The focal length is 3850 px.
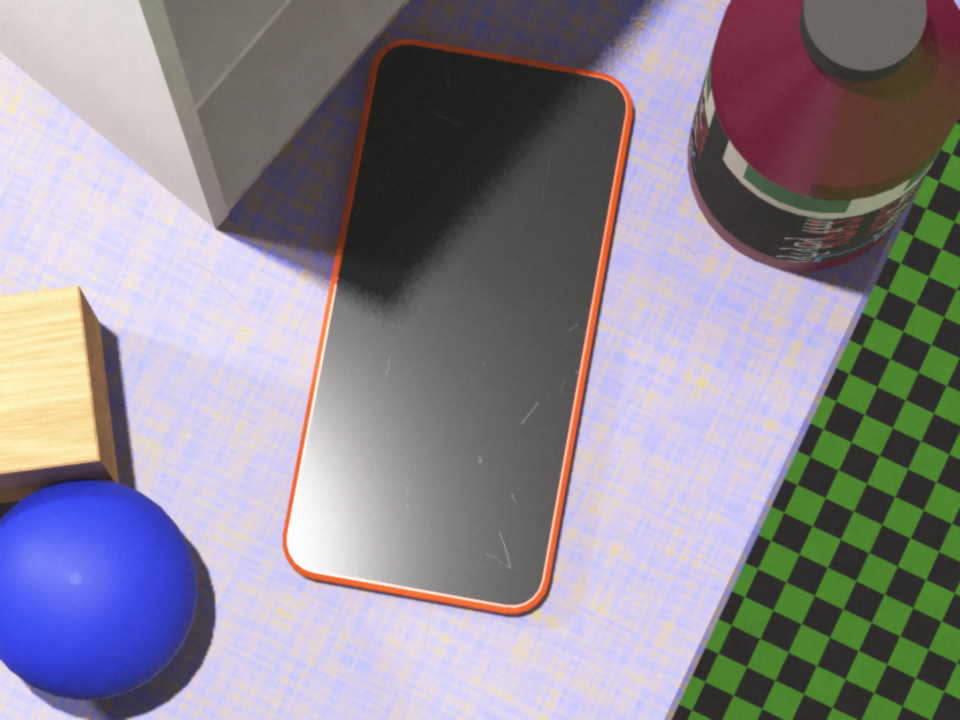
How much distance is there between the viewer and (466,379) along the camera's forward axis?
1.093 m

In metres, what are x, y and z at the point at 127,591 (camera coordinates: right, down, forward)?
(-0.095, 0.062, 1.033)

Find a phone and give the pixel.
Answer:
(458, 327)

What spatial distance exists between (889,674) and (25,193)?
33.88 inches

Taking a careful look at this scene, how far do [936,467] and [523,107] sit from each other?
2.708 feet

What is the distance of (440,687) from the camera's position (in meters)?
1.088

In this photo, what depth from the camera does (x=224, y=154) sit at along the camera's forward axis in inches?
43.49

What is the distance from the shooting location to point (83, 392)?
103.8cm

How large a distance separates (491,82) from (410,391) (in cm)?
9.3

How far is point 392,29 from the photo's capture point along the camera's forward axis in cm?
111.7

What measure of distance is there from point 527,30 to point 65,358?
17.6 cm

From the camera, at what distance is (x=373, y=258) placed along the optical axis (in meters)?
1.098

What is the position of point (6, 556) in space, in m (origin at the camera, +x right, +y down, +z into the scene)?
(-0.128, 0.053, 1.039)

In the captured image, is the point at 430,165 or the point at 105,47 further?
the point at 430,165

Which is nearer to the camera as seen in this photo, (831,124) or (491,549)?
(831,124)

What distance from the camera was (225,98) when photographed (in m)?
1.107

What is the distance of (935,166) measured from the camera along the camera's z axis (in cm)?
191.6
